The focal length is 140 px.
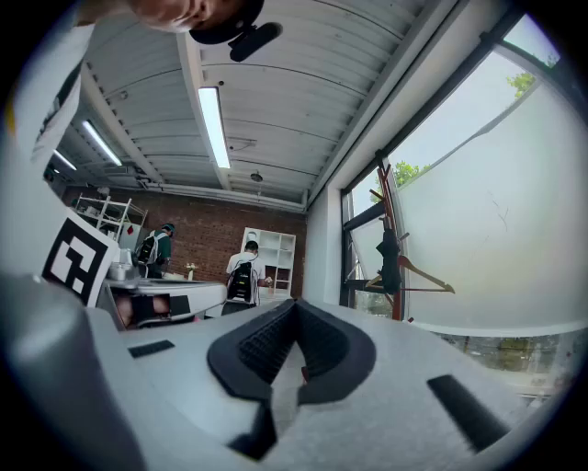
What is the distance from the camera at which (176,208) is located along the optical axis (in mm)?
2648

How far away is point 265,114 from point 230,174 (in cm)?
153.6

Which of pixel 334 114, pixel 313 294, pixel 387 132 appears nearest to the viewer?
pixel 387 132

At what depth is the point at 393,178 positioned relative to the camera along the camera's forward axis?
123.5 centimetres

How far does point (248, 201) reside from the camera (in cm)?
280.9

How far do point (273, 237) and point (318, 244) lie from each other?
921 mm

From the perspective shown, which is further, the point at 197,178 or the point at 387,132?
the point at 197,178

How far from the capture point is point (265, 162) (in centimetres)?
220.0

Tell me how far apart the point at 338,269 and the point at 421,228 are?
1.190m

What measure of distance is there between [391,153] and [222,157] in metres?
2.136

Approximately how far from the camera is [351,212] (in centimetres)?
211.2

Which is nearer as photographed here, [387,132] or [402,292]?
[402,292]

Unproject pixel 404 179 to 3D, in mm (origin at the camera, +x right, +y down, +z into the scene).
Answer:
(1097, -513, 1123)

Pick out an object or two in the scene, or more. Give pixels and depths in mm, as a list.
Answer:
- umbrella (389, 259): 478 mm

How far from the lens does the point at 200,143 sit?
1.792m

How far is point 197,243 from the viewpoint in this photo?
8.423 feet

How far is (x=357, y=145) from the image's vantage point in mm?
1382

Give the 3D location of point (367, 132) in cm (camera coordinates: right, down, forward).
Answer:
(77.6, -106.7, 120.2)
